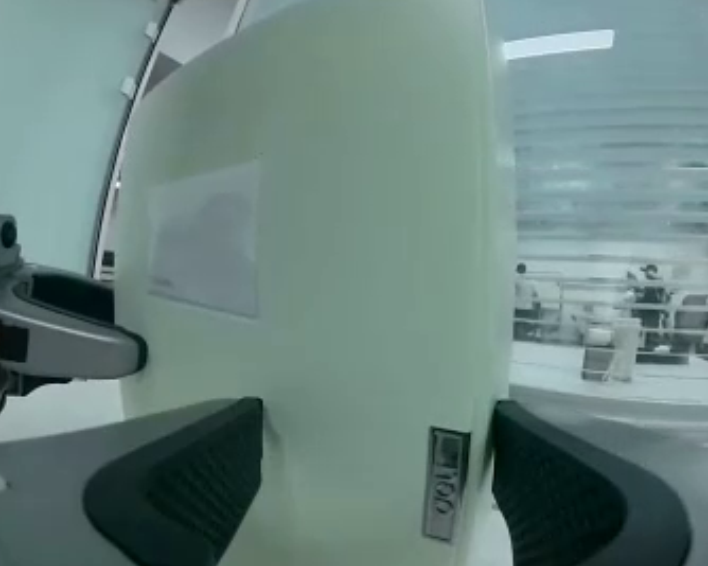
depth of the surface at x=276, y=257 (cm) = 9.6
depth of the surface at x=467, y=119 (cm) = 6.4
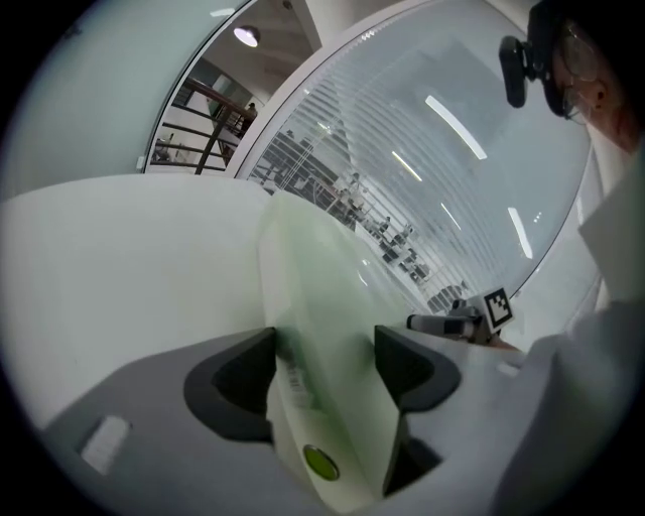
depth of the surface at x=348, y=196 (cm) = 41.5
depth of the surface at x=341, y=177 (cm) = 40.1
